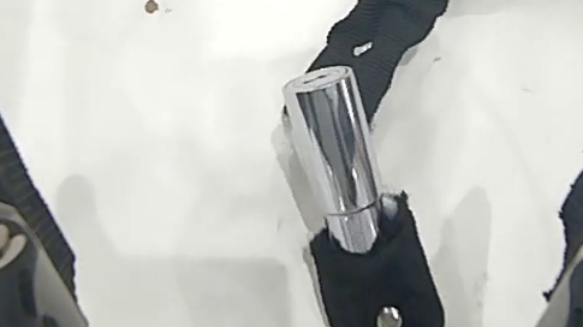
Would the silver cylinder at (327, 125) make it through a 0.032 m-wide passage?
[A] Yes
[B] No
[A]
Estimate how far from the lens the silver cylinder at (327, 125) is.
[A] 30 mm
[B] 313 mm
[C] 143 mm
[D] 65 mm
[C]
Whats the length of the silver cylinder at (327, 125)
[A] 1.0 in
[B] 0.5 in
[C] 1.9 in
[C]
